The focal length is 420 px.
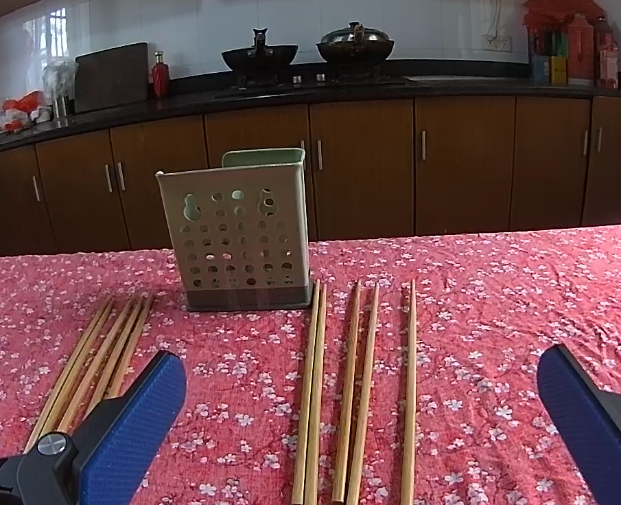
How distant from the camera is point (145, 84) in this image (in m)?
1.818

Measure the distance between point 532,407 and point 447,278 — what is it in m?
0.204

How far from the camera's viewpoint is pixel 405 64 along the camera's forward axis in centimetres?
186.9

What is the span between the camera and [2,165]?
1.447m

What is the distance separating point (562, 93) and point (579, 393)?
174.3cm

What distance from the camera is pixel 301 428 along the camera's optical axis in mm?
263

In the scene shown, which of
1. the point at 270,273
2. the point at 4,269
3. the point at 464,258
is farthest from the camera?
the point at 4,269

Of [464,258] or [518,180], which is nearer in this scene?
[464,258]

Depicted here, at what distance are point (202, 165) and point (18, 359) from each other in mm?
1225

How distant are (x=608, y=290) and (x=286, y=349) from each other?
0.343 meters

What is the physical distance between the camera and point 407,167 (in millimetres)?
1515

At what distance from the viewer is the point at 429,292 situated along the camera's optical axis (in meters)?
0.417

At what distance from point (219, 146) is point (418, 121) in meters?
0.722

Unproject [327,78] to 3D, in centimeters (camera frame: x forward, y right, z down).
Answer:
(158.7, 5.7, -68.7)

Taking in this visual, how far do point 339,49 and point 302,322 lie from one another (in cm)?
142.6

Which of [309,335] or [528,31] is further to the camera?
[528,31]

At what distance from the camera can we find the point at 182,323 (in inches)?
15.70

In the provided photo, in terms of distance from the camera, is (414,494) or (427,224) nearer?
(414,494)

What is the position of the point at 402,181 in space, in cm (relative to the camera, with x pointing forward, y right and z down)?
(153.7, 34.0, -26.3)

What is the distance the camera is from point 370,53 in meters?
1.521

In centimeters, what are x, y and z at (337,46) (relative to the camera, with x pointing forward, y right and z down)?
(152.3, 8.9, -80.4)

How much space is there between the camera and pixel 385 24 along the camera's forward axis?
5.881ft

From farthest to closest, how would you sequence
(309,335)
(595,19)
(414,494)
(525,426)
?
(595,19), (309,335), (525,426), (414,494)
